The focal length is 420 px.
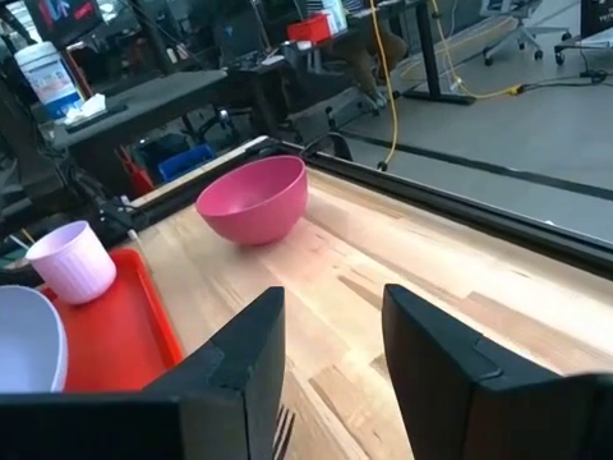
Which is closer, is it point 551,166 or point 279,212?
point 279,212

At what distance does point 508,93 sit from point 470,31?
1105 millimetres

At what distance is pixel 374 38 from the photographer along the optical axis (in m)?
3.189

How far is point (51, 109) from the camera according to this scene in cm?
116.7

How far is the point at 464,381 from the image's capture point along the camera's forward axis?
6.3cm

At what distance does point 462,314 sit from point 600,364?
0.319ft

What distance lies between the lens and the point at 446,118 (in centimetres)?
331.2

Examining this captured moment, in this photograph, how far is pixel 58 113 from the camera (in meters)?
1.176

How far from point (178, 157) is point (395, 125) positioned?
1.859 m

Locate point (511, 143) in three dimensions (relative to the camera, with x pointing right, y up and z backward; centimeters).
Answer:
(128.7, 54.3, -263.9)

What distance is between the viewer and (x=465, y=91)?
3.682 metres

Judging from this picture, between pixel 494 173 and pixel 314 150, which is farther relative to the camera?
pixel 494 173

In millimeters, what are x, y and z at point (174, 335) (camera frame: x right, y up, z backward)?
(-143, -114, -442)

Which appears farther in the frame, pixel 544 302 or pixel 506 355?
pixel 544 302

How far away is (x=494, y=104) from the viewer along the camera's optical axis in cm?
325.7

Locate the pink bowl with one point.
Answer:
(253, 197)

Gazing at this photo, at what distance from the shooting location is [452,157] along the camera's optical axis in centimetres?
271.8

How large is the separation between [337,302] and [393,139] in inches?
118.40
